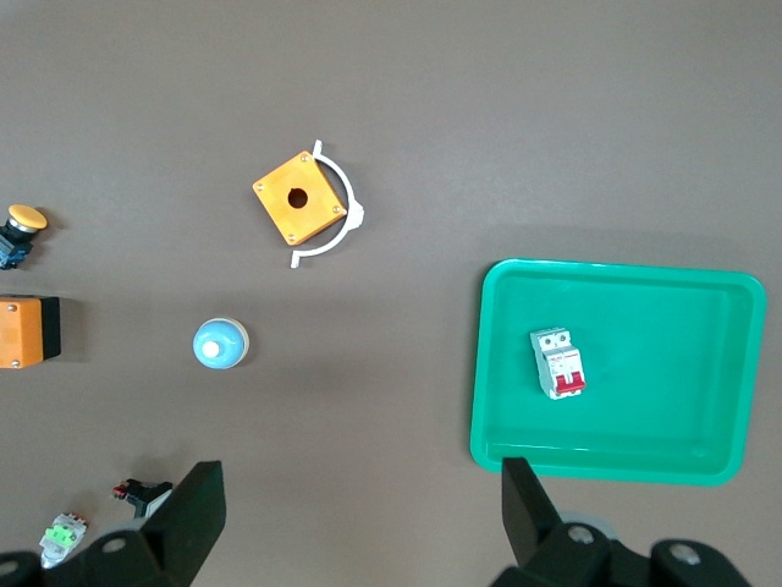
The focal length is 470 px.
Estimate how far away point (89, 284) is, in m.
0.590
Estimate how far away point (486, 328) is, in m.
0.559
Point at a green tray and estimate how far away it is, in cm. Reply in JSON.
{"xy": [666, 339], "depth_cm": 58.4}
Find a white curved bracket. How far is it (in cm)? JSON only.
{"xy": [354, 219], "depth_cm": 56.2}
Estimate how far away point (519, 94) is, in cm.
55.4
